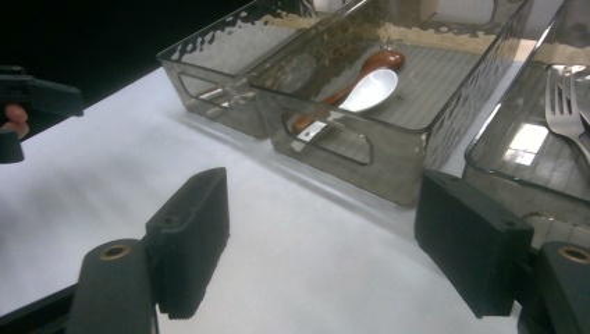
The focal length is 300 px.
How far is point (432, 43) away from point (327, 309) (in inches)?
13.88

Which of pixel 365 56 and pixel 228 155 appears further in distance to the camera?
pixel 365 56

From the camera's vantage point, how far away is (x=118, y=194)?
307 millimetres

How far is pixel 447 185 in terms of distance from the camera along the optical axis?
0.272 ft

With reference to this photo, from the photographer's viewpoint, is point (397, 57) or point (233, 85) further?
point (397, 57)

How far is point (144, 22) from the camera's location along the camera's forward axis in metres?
0.580

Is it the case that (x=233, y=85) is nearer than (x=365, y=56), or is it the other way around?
(x=233, y=85)

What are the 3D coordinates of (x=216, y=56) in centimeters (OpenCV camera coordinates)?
(-10.7, -15.2, 41.3)

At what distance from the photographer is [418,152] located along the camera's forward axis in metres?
0.188

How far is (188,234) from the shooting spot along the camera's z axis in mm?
65

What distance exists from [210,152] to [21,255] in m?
0.193

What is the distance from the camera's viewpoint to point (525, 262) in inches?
2.56

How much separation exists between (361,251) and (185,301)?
165 millimetres

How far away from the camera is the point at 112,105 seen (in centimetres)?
45.5

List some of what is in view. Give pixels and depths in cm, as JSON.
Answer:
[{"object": "white spoon", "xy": [369, 91], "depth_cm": 31.5}, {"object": "fork", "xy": [567, 105], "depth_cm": 26.4}]

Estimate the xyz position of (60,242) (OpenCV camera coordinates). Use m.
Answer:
(-0.215, 0.069, 0.275)

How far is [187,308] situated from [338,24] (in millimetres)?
338

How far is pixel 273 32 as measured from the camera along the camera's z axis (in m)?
0.475
